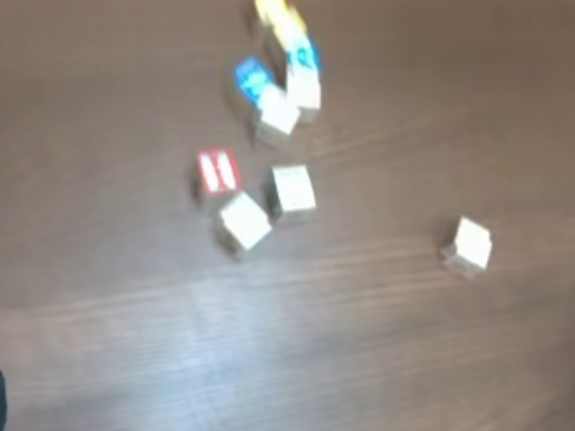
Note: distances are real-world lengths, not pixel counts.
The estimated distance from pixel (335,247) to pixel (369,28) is 25.8cm.
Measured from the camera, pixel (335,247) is 50.3cm away.
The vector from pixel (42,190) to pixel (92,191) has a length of 3.7cm.
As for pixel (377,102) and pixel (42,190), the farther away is pixel (377,102).
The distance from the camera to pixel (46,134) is 47.3cm.
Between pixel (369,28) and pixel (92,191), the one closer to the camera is pixel (92,191).
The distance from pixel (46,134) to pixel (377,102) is 31.3cm.
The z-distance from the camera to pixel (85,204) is 46.0cm.
